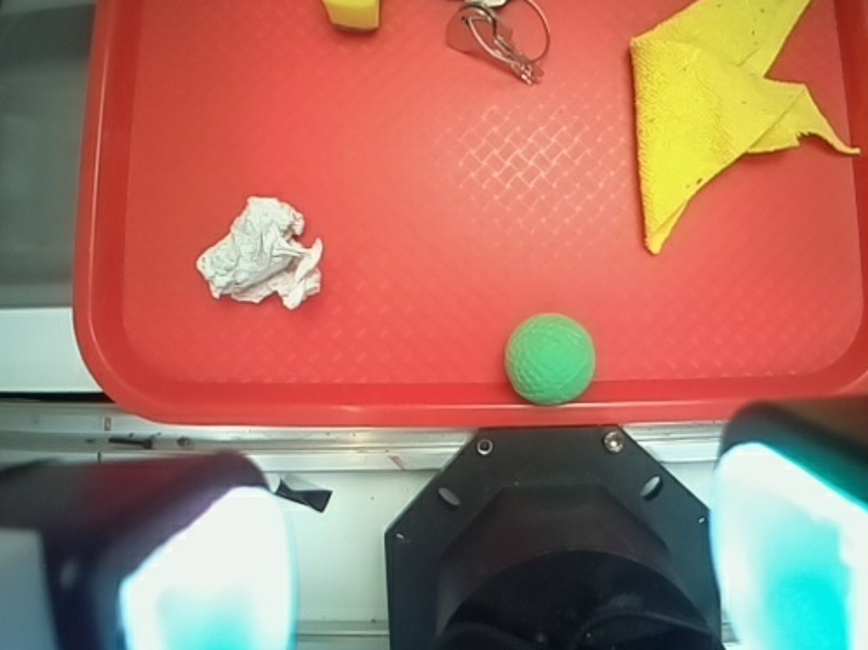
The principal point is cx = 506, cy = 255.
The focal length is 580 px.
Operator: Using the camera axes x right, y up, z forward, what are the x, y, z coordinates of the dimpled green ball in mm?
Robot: (22, -50, 283)
